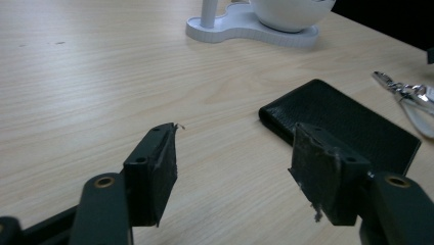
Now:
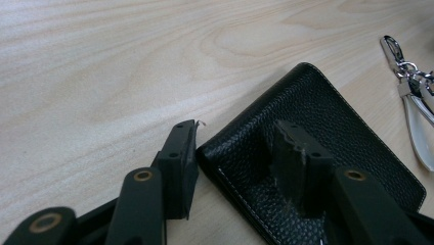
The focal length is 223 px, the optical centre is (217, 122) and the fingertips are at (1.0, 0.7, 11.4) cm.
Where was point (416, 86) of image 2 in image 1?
[406, 94]
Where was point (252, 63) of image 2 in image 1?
[281, 85]
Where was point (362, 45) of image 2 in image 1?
[358, 77]
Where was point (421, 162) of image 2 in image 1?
[424, 136]
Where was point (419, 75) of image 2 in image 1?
[407, 87]
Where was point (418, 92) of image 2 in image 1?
[409, 97]
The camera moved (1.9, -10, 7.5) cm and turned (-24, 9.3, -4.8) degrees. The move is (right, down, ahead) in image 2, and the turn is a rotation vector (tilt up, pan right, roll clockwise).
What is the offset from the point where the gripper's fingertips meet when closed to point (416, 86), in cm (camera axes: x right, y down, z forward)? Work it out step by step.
In image 1: (406, 94)
Lens distortion: small
Without the rotation = (406, 94) rotated by (24, -9.3, 4.8) degrees = (375, 14)
Disparity in y = 14 - 86 = -72 px
Pixels from centre = 14 - 122 = -108 px
Depth = (focal length × move down - pixels from centre × move ahead) / disparity = (223 × (-10) - (-108) × 7.5) / (-72) = (-2230 - (-810)) / (-72) = -1420 / (-72) = 19.7 cm
Right of the camera ≈ 17.8 cm
Down from the camera ≈ -3.3 cm
Offset = (right, down, depth) - fingertips = (17.8, -3.3, 19.7) - (1.0, 0.7, 11.4) = (16.8, -4.0, 8.3) cm
Between the fingers? no
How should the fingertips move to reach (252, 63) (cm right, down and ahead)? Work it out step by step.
In image 1: (281, 85)
Lens distortion: small
Without the rotation = (281, 85) rotated by (24, -9.3, 4.8) degrees = (258, -16)
Disparity in y = -16 - 63 = -79 px
Pixels from centre = -16 - 122 = -138 px
Depth = (focal length × move down - pixels from centre × move ahead) / disparity = (223 × (-10) - (-138) × 7.5) / (-79) = (-2230 - (-1035)) / (-79) = -1195 / (-79) = 15.1 cm
Right of the camera = (x - centre x) × depth / focal length = (252 - 217) × 15.1 / 223 = 2.4 cm
Down from the camera = (y - centre y) × depth / focal length = (63 - 122) × 15.1 / 223 = -4.0 cm
Offset = (right, down, depth) - fingertips = (2.4, -4.0, 15.1) - (1.0, 0.7, 11.4) = (1.4, -4.7, 3.7) cm
Between the fingers? no
